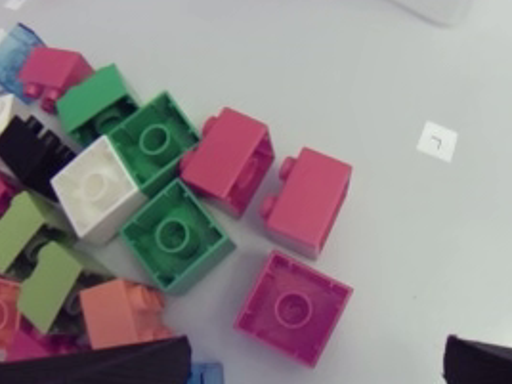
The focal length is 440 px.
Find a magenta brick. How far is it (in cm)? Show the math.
Position in the image: (293, 308)
Edges: (253, 289), (333, 329)
Size in pixels = √((333 - 253)² + (329 - 289)²) = 89 px
Real size ≈ 3.1 cm
Depth = focal length · real size / size in pixels = 440 · 3.1 / 89 = 15.3 cm
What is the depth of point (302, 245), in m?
0.152
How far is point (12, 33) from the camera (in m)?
0.164
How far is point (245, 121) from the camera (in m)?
0.152
